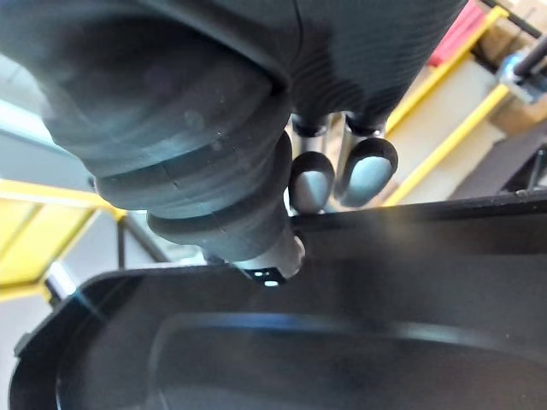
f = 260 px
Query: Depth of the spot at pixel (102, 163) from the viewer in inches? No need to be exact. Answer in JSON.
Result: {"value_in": 2}
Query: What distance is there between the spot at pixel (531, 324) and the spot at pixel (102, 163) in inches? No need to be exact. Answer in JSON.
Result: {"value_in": 6}
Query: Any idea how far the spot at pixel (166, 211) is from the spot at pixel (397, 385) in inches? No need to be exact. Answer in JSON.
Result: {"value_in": 5}
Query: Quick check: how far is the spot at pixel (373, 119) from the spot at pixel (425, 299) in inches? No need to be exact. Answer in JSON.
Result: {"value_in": 3}
